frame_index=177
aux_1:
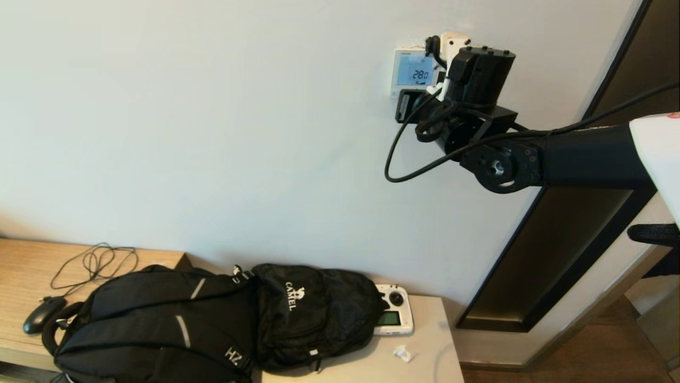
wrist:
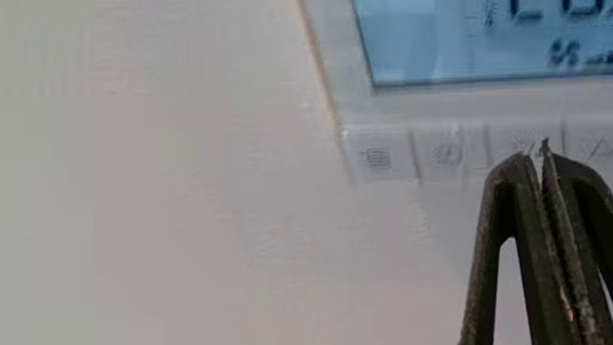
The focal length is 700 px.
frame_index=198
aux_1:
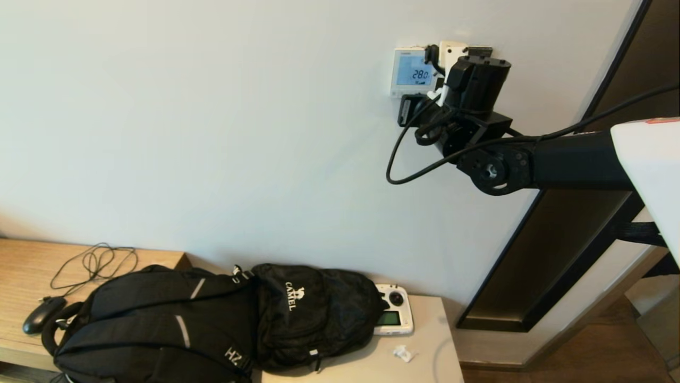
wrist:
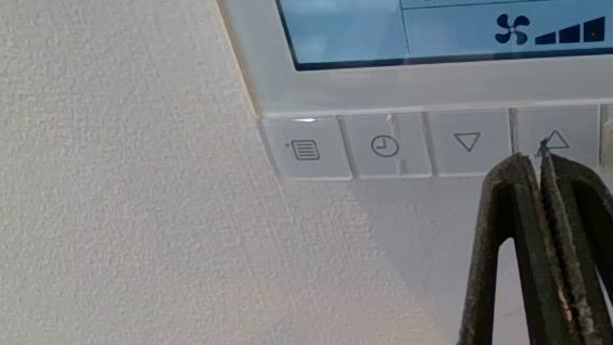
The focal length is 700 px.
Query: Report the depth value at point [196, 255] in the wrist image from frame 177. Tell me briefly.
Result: Roughly 204 millimeters from the viewpoint.
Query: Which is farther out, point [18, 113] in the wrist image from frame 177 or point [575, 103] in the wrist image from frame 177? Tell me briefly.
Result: Farther: point [18, 113] in the wrist image from frame 177
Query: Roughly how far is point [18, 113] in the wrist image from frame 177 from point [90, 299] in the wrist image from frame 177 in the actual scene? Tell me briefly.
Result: They're about 67 millimeters apart.
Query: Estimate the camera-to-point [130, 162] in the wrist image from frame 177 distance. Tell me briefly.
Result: Estimated at 188 millimeters.
